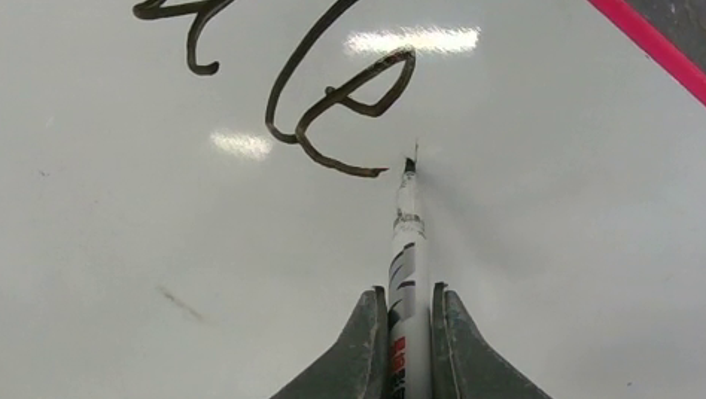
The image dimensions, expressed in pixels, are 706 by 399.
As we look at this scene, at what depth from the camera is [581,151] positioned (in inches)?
7.01

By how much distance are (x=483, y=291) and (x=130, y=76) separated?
131 mm

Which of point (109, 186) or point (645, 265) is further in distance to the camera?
point (109, 186)

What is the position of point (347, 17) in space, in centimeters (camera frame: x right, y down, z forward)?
(-0.1, -5.1, 18.5)

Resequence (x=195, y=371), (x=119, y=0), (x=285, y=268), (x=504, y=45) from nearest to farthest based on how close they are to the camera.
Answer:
1. (x=504, y=45)
2. (x=119, y=0)
3. (x=285, y=268)
4. (x=195, y=371)

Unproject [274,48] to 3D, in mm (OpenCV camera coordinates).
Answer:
(-22, -44, 195)

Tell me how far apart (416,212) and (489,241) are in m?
0.042

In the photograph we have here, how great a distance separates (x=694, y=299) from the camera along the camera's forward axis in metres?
0.184

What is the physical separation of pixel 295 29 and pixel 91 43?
0.224 feet

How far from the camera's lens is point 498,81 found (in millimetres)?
178

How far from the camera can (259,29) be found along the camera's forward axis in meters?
0.194

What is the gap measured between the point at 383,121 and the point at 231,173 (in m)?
0.055

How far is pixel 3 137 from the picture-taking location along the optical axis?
0.776 feet

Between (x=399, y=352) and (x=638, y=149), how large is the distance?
10.9 centimetres

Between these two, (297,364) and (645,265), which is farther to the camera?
(297,364)

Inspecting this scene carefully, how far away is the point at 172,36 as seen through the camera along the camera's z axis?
0.203 metres

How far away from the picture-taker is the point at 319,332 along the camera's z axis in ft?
0.757

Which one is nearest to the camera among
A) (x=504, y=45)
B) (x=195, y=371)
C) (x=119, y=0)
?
(x=504, y=45)

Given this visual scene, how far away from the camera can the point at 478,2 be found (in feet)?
0.564

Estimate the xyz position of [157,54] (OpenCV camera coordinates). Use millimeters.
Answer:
(-59, -44, 207)

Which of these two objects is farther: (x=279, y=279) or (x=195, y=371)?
(x=195, y=371)

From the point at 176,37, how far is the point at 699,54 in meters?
0.356

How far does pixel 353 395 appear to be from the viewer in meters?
0.083
